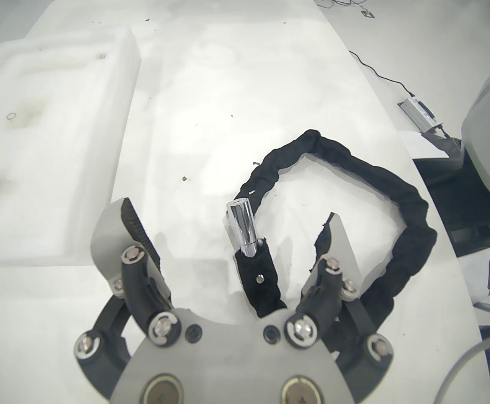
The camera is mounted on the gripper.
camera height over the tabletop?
The camera is at 6.9 inches.

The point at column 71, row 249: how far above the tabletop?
Its height is 1.2 inches.

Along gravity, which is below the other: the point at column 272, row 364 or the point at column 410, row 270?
It's the point at column 410, row 270.

